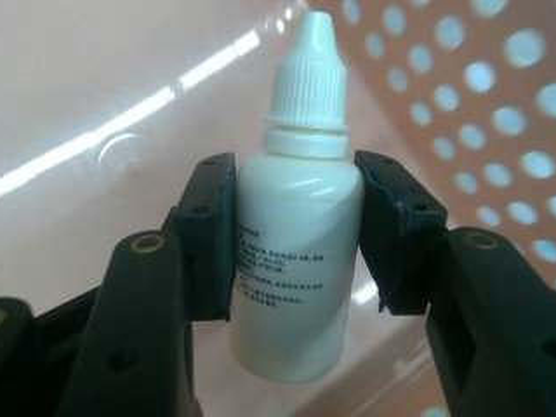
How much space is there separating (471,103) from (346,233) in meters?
0.059

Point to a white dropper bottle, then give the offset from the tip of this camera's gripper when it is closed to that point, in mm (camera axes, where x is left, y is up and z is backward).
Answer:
[297, 261], offset (-1, -18, 10)

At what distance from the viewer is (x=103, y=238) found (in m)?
0.140

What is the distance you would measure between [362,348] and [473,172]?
3.12 inches

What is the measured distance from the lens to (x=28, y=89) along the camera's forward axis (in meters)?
0.141

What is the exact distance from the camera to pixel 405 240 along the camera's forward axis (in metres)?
0.079

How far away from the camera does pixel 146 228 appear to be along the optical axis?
0.469 ft

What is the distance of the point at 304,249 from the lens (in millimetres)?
96

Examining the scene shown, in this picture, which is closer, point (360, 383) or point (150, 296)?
point (150, 296)

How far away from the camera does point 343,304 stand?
10.9cm

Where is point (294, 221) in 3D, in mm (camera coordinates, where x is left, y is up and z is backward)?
(-4, -3, -93)

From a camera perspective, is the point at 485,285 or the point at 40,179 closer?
the point at 485,285

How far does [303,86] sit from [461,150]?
69 mm

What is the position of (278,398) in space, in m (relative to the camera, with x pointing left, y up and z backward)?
(0.000, -0.074, -0.146)

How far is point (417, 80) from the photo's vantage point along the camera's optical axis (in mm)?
128

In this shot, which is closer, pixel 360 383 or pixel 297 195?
pixel 297 195

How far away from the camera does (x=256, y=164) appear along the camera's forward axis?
0.315 ft

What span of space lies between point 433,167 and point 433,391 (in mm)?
85
